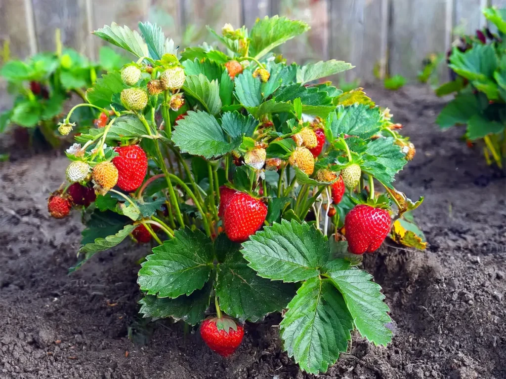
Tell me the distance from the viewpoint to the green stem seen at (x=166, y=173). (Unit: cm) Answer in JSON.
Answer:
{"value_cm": 59.6}
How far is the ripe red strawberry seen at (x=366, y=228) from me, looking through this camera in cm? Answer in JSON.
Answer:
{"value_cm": 57.9}
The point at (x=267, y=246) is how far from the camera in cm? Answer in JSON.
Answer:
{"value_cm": 57.9}
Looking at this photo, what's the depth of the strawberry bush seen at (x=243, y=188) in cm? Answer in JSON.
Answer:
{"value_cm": 59.0}
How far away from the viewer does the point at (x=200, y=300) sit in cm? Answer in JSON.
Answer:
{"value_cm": 60.9}
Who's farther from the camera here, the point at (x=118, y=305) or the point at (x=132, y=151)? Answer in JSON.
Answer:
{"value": "point at (x=118, y=305)"}
